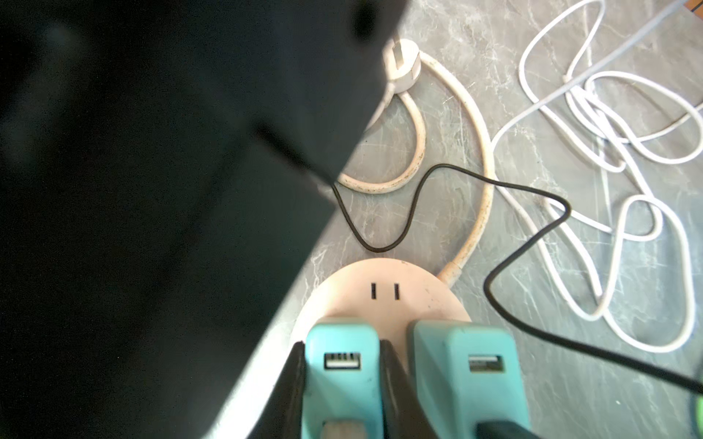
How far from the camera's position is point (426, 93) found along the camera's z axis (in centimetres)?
21.6

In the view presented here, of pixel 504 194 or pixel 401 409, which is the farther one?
pixel 504 194

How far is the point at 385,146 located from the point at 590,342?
18.2 centimetres

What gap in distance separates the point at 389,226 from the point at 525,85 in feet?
0.59

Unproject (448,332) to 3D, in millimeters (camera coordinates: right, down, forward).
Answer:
(38, 41, 89)

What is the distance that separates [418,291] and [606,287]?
14.5 cm

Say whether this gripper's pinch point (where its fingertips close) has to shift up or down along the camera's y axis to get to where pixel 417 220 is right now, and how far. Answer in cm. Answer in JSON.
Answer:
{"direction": "up", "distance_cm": 4.5}

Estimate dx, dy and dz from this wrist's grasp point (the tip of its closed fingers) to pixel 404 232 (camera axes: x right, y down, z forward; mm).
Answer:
(44, -37, 78)

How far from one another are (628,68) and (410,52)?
23.5 cm

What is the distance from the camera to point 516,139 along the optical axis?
0.21 m

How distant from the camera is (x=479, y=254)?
6.78 inches

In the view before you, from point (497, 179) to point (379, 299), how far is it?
0.440 feet

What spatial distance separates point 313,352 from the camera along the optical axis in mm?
78

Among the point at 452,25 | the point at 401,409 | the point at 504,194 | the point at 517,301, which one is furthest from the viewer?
the point at 452,25

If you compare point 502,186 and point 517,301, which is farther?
point 502,186

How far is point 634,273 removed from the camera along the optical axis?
0.571ft

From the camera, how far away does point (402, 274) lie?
136mm

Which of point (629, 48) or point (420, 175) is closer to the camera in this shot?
point (420, 175)

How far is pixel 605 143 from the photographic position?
0.21 metres

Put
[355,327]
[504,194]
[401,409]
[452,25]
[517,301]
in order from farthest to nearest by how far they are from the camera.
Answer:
1. [452,25]
2. [504,194]
3. [517,301]
4. [355,327]
5. [401,409]

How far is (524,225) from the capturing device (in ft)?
0.59

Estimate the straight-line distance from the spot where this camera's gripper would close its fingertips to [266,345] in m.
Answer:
0.07

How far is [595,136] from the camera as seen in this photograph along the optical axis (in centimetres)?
21.0

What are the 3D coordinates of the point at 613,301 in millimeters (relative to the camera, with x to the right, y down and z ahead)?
(184, 57, 167)

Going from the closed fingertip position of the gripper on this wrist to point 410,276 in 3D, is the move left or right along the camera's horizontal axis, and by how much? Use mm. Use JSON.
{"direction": "right", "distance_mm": 38}

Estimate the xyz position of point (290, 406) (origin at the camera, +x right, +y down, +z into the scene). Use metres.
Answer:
(-0.013, 0.046, 0.062)

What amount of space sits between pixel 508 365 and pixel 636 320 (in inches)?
6.36
